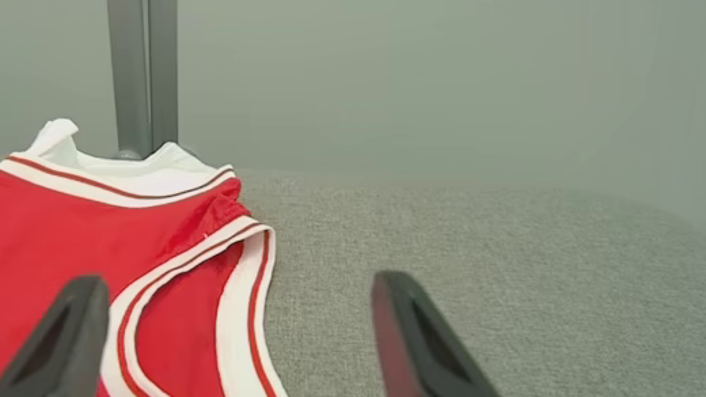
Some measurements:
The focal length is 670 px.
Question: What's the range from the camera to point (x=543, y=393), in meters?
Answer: Somewhere near 0.297 m.

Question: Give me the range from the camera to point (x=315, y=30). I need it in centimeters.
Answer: 68.1 cm or so.

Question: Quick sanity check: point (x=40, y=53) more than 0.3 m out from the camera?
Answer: yes

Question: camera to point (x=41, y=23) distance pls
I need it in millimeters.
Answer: I'd say 633 mm.

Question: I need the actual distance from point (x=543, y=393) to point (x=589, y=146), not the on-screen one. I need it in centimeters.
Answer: Approximately 53.2 cm.

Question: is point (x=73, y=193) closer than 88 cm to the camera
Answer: yes

